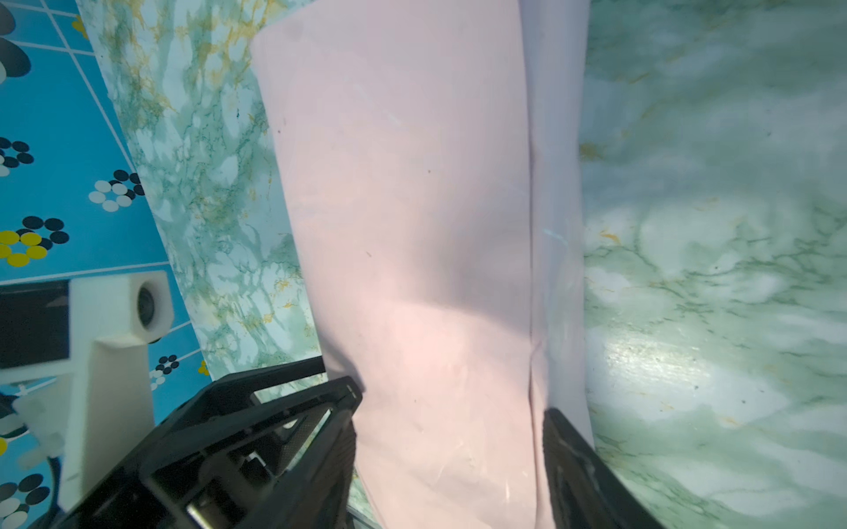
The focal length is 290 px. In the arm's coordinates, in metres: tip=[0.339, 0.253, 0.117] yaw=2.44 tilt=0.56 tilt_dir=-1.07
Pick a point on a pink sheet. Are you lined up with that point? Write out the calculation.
Pink sheet: pixel (392, 83)
Where the gripper would land: (482, 371)
Offset right in the picture: about -0.036 m
Offset up in the picture: about 0.101 m
Picture right, in the arm's axes = (cos(yaw), sin(yaw)) = (cos(2.44), sin(2.44)) = (-0.764, 0.645)
Picture up, in the arm's axes = (-sin(yaw), cos(yaw)) = (-0.645, -0.764)
Move = offset right * picture right + offset up * picture up = -0.036 * (-0.764, 0.645) + 0.101 * (-0.645, -0.764) = (-0.038, -0.100) m
New position = tip + move = (0.339, 0.253) + (-0.038, -0.100) = (0.301, 0.153) m
Length of the move = sqrt((-0.038)^2 + (-0.100)^2) = 0.107 m
Lined up (within 0.02 m)? 0.107 >= 0.02, so no
